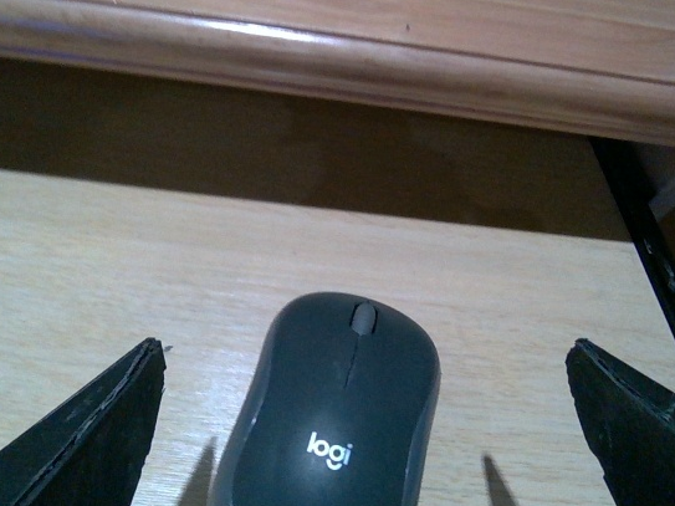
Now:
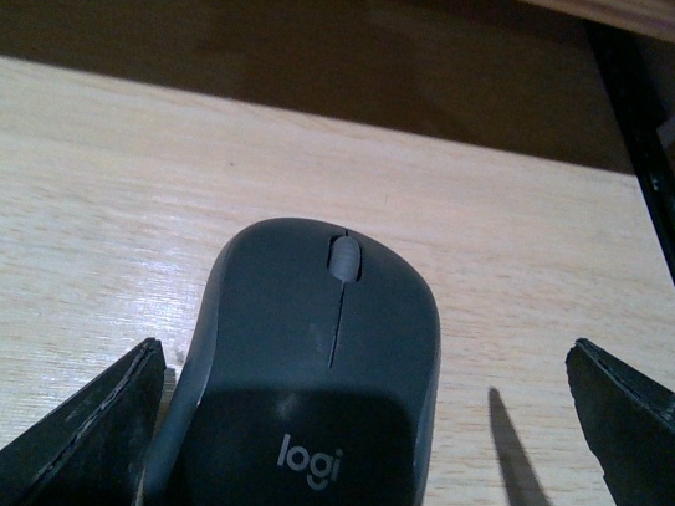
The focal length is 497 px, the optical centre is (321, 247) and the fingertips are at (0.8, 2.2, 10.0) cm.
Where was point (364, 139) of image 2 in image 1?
[396, 229]
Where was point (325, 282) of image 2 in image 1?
[346, 335]
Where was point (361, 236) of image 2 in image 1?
[377, 303]
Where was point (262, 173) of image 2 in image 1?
[319, 259]
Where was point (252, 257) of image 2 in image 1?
[297, 320]
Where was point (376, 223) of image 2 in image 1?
[406, 292]
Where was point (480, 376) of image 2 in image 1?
[496, 409]
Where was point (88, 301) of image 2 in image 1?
[197, 355]
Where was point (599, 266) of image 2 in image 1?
[600, 319]
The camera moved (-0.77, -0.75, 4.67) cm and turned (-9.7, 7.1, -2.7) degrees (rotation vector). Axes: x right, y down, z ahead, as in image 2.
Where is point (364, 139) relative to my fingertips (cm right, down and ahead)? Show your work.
Same point in image 1: (396, 229)
Lens distortion: small
Corrected for the turn = (396, 229) rotated by (9.7, -7.1, 2.7) degrees = (337, 146)
Disparity in x = 337 - 364 = -27 px
Pixels from centre = 337 - 321 = 16 px
Depth = (focal length * move right - pixels from centre * move ahead) / disparity = (497 * (-0.77) - 16 * 4.67) / (-27) = (-382.69 - 74.72) / (-27) = -457.41 / (-27) = 16.9 cm
Right of the camera = (x - centre x) * depth / focal length = (364 - 321) * 16.9 / 497 = 1.5 cm
Down from the camera = (y - centre y) * depth / focal length = (139 - 247) * 16.9 / 497 = -3.7 cm
From the fingertips = (right, down, depth) - fingertips = (1.5, -3.7, 16.9) - (0.8, 2.2, 10.0) = (0.7, -5.9, 6.9) cm
Between the fingers? no
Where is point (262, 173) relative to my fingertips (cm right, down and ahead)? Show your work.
Same point in image 1: (319, 259)
Lens distortion: small
Corrected for the turn = (319, 259) rotated by (9.7, -7.1, 2.7) degrees = (258, 172)
Disparity in x = 258 - 262 = -4 px, too small to triangulate
Depth: about 15.2 cm
Right of the camera = (x - centre x) * depth / focal length = (262 - 321) * 15.2 / 497 = -1.8 cm
Down from the camera = (y - centre y) * depth / focal length = (173 - 247) * 15.2 / 497 = -2.3 cm
From the fingertips = (right, down, depth) - fingertips = (-1.8, -2.3, 15.2) - (0.8, 2.2, 10.0) = (-2.6, -4.5, 5.2) cm
Between the fingers? no
